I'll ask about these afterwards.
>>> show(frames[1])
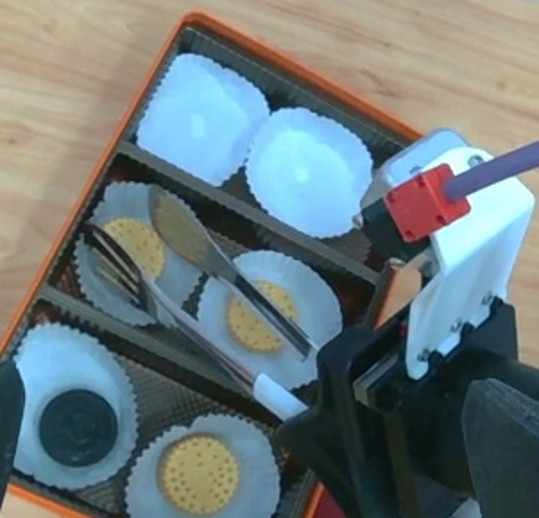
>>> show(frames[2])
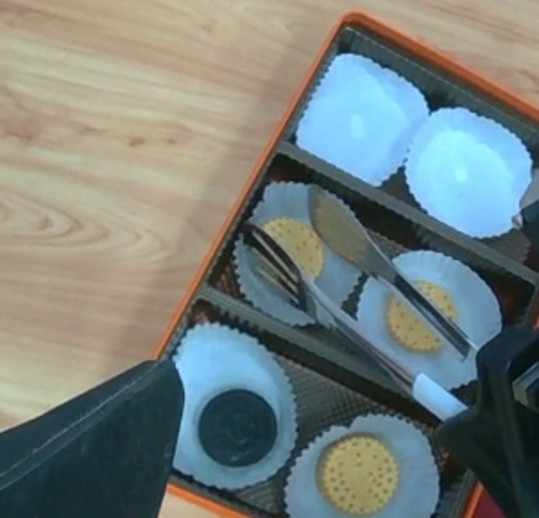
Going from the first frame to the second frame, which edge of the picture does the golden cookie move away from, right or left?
left
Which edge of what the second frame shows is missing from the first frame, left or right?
left
